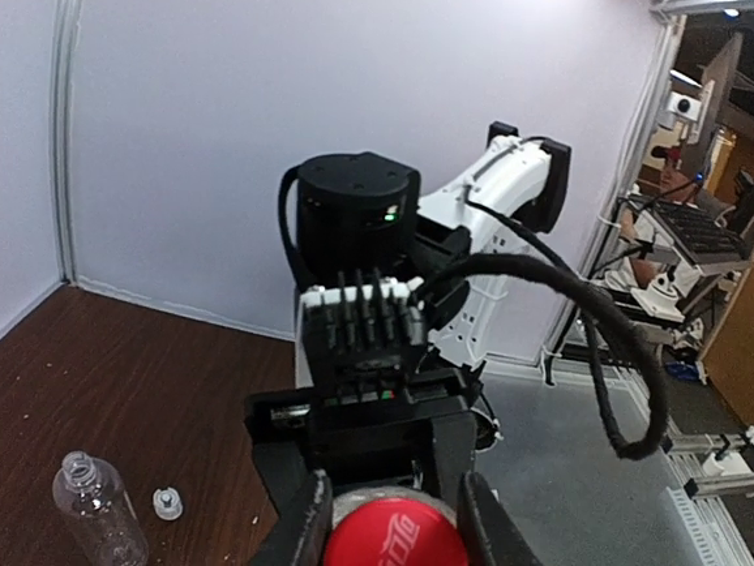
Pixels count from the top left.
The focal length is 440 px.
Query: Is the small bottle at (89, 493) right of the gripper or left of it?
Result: Left, as far as I can tell.
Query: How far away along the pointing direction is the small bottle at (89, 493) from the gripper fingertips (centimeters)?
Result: 10.1 centimeters forward.
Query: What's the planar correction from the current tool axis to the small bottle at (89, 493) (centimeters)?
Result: You'd move 24.7 centimeters left and 19.2 centimeters down.
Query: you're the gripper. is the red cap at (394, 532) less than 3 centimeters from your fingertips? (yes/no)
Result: yes
